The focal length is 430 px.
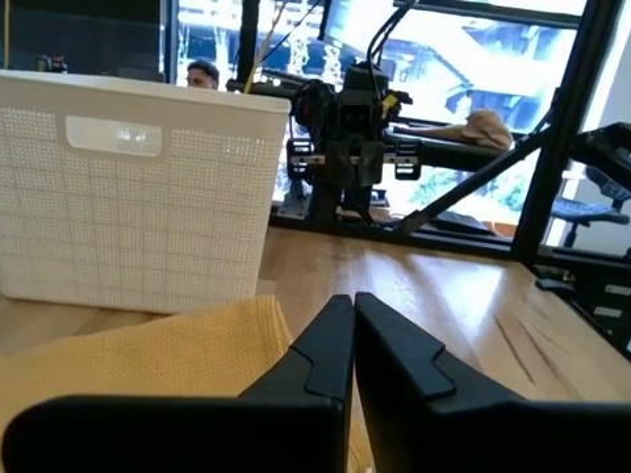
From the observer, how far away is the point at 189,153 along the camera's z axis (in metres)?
0.384

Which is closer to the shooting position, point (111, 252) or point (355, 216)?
point (111, 252)

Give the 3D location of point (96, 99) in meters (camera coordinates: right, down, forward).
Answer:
(-0.184, -0.116, 0.352)

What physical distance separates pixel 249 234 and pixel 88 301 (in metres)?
0.182

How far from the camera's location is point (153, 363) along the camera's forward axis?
0.915ft

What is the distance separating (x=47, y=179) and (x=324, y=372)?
399 millimetres

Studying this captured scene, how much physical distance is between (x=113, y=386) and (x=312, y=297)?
0.933 ft

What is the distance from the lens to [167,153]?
384 millimetres

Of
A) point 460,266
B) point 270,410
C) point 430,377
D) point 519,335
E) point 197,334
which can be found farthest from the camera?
point 460,266

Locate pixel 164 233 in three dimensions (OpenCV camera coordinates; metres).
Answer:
(-0.148, -0.003, 0.412)

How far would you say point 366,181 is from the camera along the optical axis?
1.859ft

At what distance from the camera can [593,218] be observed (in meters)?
2.567

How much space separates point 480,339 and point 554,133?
1.387ft

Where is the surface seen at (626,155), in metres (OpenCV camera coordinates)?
(0.587, -0.153, 0.818)

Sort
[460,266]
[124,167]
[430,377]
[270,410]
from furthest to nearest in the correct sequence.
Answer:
[460,266] → [124,167] → [430,377] → [270,410]

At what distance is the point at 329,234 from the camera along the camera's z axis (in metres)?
0.773

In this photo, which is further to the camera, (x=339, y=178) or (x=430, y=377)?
(x=339, y=178)

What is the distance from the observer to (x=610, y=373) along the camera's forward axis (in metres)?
0.460

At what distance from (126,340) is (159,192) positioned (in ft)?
0.526

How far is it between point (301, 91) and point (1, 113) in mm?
390

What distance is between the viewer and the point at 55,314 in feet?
1.336

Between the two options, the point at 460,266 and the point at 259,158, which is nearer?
the point at 259,158

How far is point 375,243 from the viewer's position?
0.761 metres
